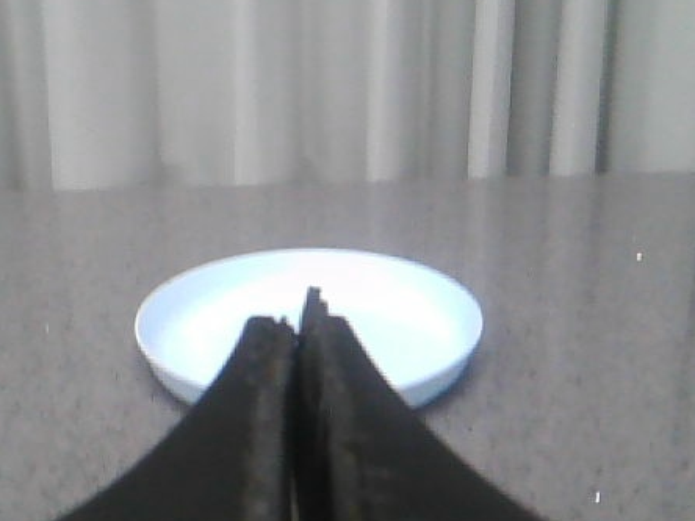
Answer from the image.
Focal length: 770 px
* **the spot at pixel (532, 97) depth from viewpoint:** 780 mm
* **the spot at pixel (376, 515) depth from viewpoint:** 68 mm
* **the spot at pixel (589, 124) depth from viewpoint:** 782 mm
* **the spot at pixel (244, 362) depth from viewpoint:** 98 mm
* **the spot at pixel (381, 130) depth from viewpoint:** 747 mm
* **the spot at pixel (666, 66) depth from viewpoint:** 775 mm
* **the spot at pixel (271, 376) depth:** 95 mm
